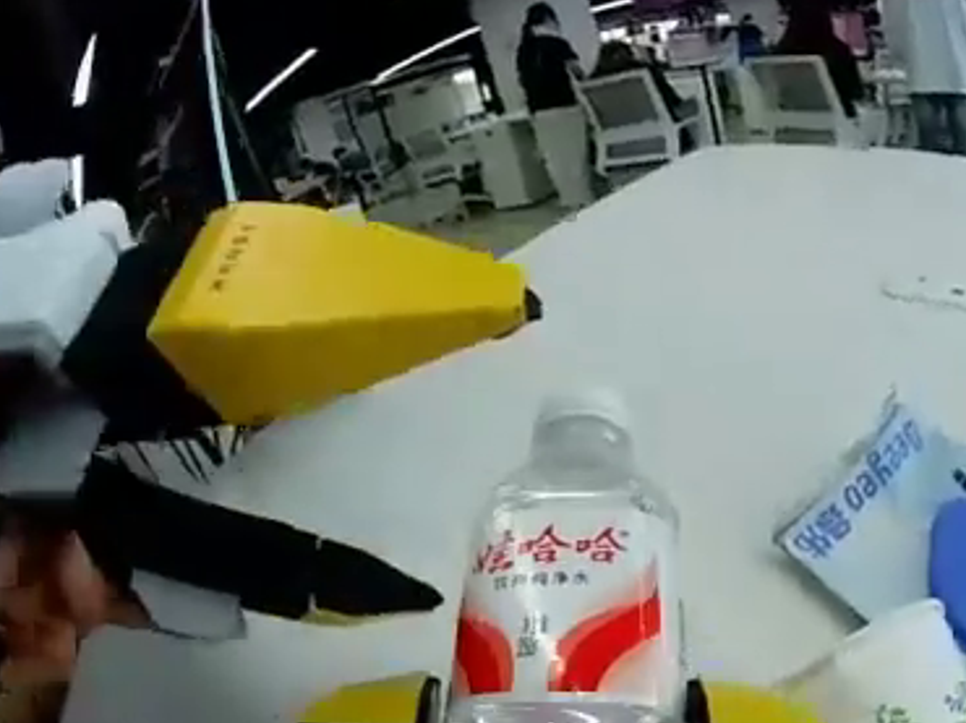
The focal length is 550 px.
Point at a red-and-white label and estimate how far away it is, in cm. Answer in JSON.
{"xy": [573, 606], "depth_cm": 9.9}
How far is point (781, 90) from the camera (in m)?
2.064
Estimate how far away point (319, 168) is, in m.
4.646
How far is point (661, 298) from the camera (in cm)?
45.4
